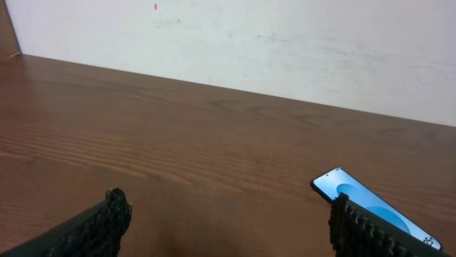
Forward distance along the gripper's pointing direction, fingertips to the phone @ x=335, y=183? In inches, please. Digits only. 8.4
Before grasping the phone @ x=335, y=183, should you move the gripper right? Yes
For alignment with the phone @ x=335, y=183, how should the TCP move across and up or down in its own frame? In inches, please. 6.4 right / 6.3 down
